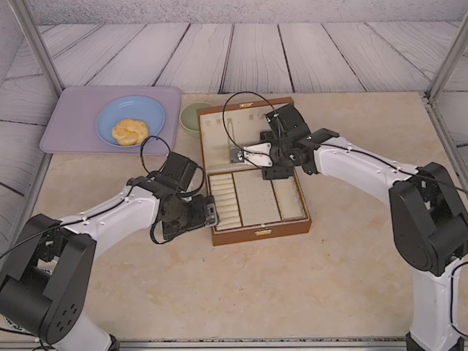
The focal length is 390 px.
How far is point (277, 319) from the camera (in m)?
0.816
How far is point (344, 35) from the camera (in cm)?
110.6
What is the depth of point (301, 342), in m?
0.812
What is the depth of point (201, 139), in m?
0.940
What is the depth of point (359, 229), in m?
0.946
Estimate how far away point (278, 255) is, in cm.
90.3
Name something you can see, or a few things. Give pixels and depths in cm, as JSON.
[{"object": "thin silver jewelry chain", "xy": [147, 257], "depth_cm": 90.3}, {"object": "blue plate", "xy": [126, 106], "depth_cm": 119.0}, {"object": "lavender rectangular tray", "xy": [81, 106], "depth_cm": 120.8}, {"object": "yellow bread pastry", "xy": [128, 132], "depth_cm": 109.6}]
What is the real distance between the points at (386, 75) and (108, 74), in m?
0.862
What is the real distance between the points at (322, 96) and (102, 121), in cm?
68.0
